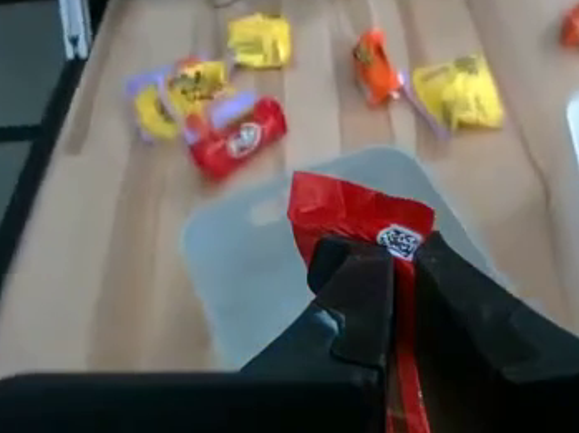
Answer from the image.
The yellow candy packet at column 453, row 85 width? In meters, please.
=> 0.065 m.
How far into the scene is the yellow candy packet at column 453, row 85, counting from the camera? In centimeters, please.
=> 44.0 cm.
